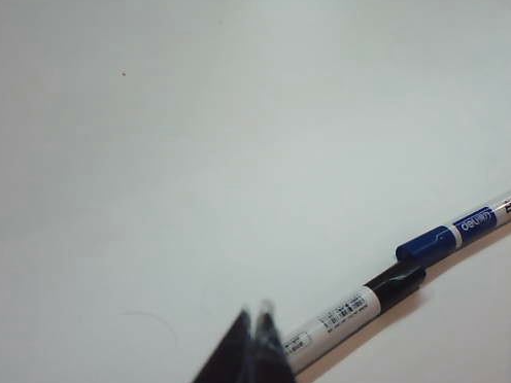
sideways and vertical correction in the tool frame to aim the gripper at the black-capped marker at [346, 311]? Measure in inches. 1.2in right, then 3.7in down
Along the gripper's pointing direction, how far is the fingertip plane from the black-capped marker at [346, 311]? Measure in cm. about 8.7cm
